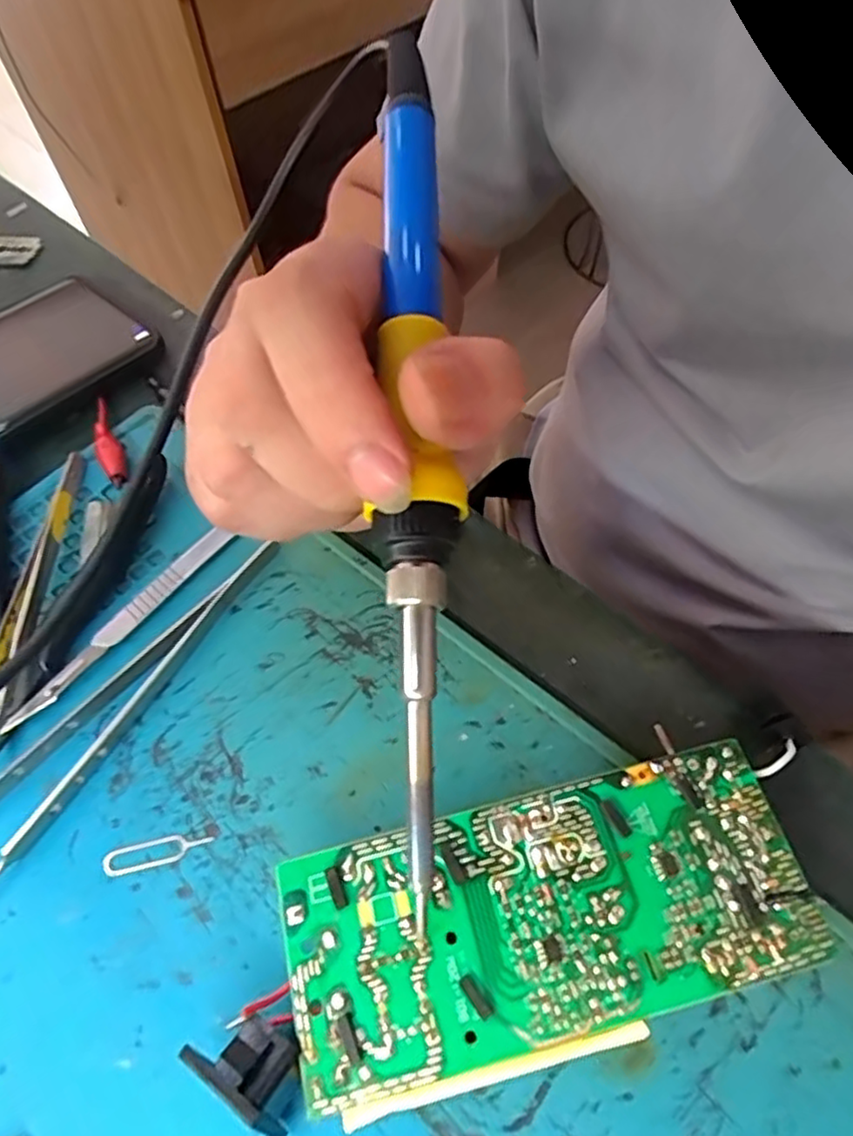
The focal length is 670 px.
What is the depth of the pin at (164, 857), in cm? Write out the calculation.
Edges: (102, 867), (214, 839)
Actual span ≈ 3.5 cm
Span in the image = √((214 - 102)² + (867 - 839)²) = 115 px
Distance = focal length × actual span / span in the image = 670 × 3.5 / 115 = 20.4 cm
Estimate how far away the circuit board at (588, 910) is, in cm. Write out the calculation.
Edges: (291, 1003), (792, 846)
Actual span ≈ 14.2 cm
Span in the image = √((792 - 291)² + (1003 - 846)²) = 525 px
Distance = focal length × actual span / span in the image = 670 × 14.2 / 525 = 18.1 cm
